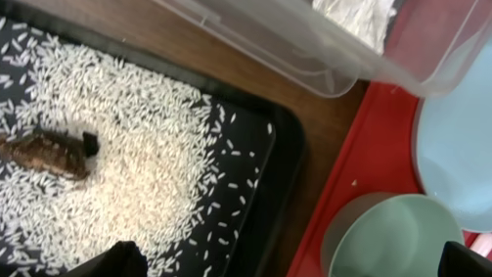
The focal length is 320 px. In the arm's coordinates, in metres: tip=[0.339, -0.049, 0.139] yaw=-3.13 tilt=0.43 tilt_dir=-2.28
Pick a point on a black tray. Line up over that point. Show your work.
Black tray: at (278, 146)
Going straight down, the gripper lands at: (234, 163)
Error right in the picture ~ 0.032 m
Error up in the picture ~ 0.014 m
Picture right, in the arm's axes = (cos(yaw), sin(yaw)) = (cos(-3.13), sin(-3.13)) = (-1.000, -0.012)
Picture up, in the arm's axes = (-sin(yaw), cos(yaw)) = (0.012, -1.000)
Move = error right * picture right + error up * picture up = 0.032 * (-1.000, -0.012) + 0.014 * (0.012, -1.000) = (-0.032, -0.014) m
Target = tip + move = (0.339, -0.049) + (-0.032, -0.014) = (0.307, -0.063) m
Length of the move = sqrt((-0.032)**2 + (-0.014)**2) = 0.035 m
Lined up to begin with (within 0.02 m)? 0.035 >= 0.02, so no
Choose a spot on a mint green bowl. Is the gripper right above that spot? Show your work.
Mint green bowl: at (388, 233)
Going straight down, the gripper lands at: (234, 163)
Error right in the picture ~ 0.135 m
Error up in the picture ~ -0.070 m
Picture right, in the arm's axes = (cos(yaw), sin(yaw)) = (cos(-3.13), sin(-3.13)) = (-1.000, -0.012)
Picture up, in the arm's axes = (-sin(yaw), cos(yaw)) = (0.012, -1.000)
Move = error right * picture right + error up * picture up = 0.135 * (-1.000, -0.012) + (-0.070) * (0.012, -1.000) = (-0.136, 0.068) m
Target = tip + move = (0.339, -0.049) + (-0.136, 0.068) = (0.203, 0.019) m
Length of the move = sqrt((-0.136)**2 + 0.068**2) = 0.152 m
Lined up (within 0.02 m)? 0.152 >= 0.02, so no
